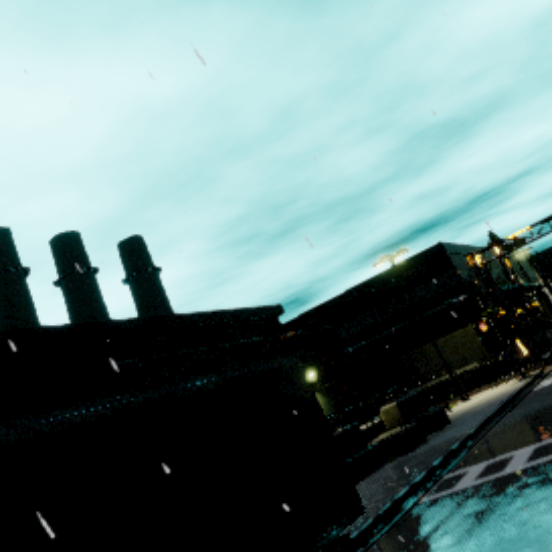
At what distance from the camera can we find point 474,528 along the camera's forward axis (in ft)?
45.1

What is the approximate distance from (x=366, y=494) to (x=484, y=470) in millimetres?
4160

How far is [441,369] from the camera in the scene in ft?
164

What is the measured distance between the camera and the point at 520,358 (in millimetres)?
57884

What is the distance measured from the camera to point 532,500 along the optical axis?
14.0 metres

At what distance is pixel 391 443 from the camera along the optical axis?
93.9ft

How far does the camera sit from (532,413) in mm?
26672

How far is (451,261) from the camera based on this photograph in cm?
5438

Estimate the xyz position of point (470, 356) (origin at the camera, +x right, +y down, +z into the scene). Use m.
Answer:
(13.50, 5.06, 49.15)

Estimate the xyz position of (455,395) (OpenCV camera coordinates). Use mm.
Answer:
(13029, 8095, 51731)

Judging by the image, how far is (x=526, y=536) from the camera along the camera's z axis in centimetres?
1184

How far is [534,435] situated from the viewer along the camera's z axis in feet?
70.3

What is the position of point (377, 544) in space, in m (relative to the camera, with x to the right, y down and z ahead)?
(2.13, 5.70, 15.88)

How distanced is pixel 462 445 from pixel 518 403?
8.78 m
